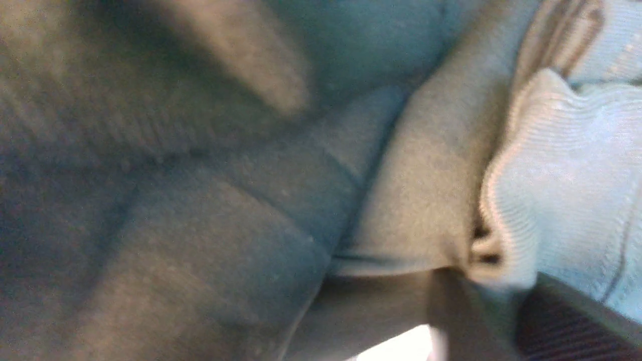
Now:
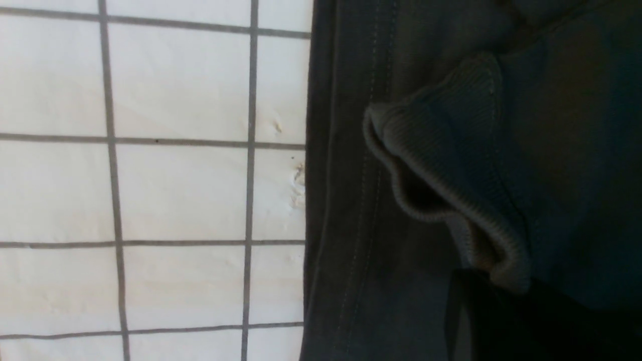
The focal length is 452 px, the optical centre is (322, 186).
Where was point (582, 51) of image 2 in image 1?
out of view
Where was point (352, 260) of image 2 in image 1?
out of view
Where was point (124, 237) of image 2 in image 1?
out of view
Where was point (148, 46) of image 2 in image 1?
out of view
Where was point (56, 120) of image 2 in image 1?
out of view
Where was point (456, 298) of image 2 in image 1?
on the gripper
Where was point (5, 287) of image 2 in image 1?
out of view
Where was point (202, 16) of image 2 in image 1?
out of view
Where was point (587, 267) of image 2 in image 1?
out of view
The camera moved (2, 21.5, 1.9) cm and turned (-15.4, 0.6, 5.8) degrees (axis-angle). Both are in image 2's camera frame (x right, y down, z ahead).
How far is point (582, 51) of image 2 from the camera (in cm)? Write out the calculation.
In image 1: out of view, so can't triangulate
Depth ≈ 15.4 cm
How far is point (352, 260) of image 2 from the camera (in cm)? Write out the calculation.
In image 1: out of view, so can't triangulate
Depth ≈ 17.7 cm
